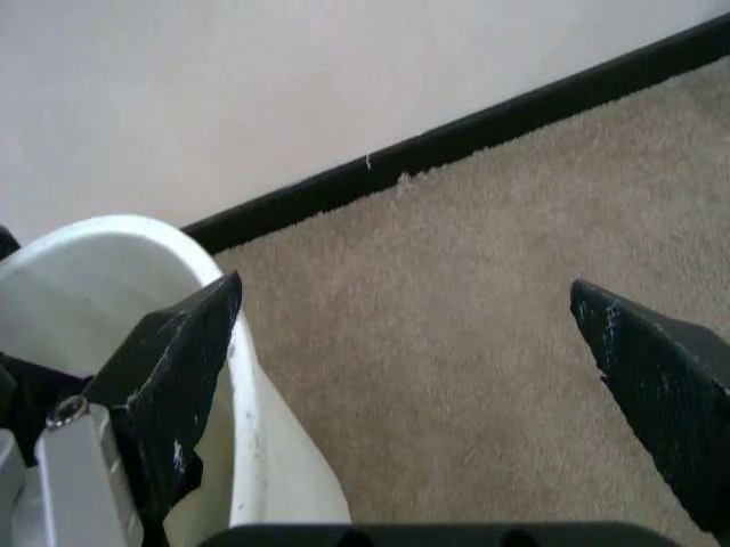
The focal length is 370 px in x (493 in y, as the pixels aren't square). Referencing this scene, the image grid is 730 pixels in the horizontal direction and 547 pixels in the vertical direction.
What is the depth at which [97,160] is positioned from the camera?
419 millimetres

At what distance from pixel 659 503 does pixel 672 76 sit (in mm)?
461

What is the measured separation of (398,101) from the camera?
0.471 metres

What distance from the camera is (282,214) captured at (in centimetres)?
54.3

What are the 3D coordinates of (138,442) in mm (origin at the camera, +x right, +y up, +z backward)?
(-42, -23, -69)

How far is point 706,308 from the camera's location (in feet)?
1.287

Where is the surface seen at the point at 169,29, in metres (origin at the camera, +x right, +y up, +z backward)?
(-0.185, 0.180, -0.353)

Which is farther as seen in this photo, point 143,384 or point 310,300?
point 310,300

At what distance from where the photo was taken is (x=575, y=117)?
536 mm

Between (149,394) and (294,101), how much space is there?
0.406 metres

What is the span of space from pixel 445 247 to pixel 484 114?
153 millimetres

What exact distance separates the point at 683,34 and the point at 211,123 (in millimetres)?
629

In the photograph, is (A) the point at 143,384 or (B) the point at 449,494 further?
(B) the point at 449,494

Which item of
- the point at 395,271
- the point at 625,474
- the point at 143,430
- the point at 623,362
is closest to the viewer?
the point at 143,430

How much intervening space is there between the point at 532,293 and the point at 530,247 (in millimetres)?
51

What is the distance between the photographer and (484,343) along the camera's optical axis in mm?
429

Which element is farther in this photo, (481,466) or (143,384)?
(481,466)

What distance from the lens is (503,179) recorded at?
519 mm

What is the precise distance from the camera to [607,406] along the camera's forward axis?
0.374 metres

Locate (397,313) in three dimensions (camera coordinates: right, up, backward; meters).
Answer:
(0.045, -0.035, -0.466)

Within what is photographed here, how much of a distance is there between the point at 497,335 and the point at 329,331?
20.6cm

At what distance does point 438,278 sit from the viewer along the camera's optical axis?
476 mm

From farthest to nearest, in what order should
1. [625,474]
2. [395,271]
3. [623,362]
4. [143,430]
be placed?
[395,271]
[625,474]
[623,362]
[143,430]
